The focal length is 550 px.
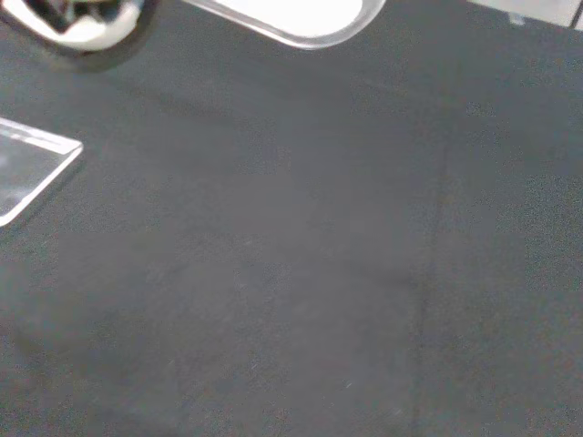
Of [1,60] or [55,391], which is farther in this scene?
[1,60]

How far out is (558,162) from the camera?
523 millimetres

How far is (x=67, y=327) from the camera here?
0.310 meters

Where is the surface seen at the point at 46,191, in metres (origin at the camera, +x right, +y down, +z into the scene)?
(-0.169, -0.019, 0.382)

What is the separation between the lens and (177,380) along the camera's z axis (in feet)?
0.979

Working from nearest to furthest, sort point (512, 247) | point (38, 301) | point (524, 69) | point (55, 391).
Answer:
point (55, 391), point (38, 301), point (512, 247), point (524, 69)

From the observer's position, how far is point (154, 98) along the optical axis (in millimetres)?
486

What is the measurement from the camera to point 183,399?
0.291 m

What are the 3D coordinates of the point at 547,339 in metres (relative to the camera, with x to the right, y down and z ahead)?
(0.164, 0.078, 0.364)

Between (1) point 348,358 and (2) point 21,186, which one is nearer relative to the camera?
(1) point 348,358

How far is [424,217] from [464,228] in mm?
31

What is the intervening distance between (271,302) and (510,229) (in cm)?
21.0

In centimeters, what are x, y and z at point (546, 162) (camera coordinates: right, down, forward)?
(23.3, -5.3, 51.9)

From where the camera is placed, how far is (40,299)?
0.320 metres

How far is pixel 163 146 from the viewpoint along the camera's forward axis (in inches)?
17.33

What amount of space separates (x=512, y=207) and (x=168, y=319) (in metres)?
0.294

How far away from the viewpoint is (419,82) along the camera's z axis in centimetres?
59.2

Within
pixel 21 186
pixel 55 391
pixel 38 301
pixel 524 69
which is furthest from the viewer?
pixel 524 69

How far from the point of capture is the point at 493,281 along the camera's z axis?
0.394 m

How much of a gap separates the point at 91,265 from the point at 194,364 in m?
0.094

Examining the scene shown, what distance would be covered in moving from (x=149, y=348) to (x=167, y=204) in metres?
0.118

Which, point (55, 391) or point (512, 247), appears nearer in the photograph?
point (55, 391)

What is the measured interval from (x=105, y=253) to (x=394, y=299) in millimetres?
188
